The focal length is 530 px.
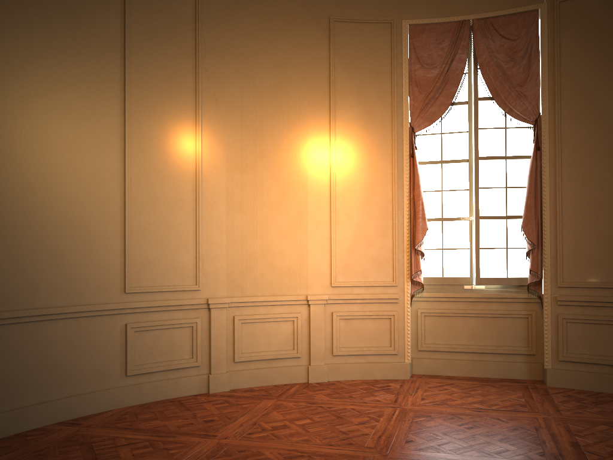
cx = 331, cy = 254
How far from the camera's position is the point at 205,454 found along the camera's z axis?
3385 mm

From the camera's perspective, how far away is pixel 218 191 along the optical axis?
5.11m

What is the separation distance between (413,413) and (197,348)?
207cm

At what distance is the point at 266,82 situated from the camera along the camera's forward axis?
5348mm

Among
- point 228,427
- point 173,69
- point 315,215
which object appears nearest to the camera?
point 228,427

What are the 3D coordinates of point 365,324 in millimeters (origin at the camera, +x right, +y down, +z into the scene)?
(360, 735, 5549)

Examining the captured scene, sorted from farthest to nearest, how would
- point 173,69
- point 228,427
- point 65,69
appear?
1. point 173,69
2. point 65,69
3. point 228,427

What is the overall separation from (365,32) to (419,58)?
640 millimetres

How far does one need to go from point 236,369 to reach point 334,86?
3.05m

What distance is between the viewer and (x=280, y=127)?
17.7ft

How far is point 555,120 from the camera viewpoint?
5184 millimetres

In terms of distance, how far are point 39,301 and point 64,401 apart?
31.9 inches

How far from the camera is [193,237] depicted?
196 inches

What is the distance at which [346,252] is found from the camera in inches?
218

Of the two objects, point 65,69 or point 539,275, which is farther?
point 539,275

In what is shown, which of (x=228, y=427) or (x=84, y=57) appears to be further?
(x=84, y=57)

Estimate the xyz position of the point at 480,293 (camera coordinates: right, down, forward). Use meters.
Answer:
(1.57, 0.41, 5.58)

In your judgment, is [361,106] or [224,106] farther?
[361,106]

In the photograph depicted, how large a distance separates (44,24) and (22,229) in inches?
62.8

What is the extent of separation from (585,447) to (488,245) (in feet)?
8.08

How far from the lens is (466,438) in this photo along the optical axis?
3664mm

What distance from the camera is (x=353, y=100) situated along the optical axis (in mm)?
5570

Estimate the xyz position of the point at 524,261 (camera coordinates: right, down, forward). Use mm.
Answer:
(2004, 71, 5493)
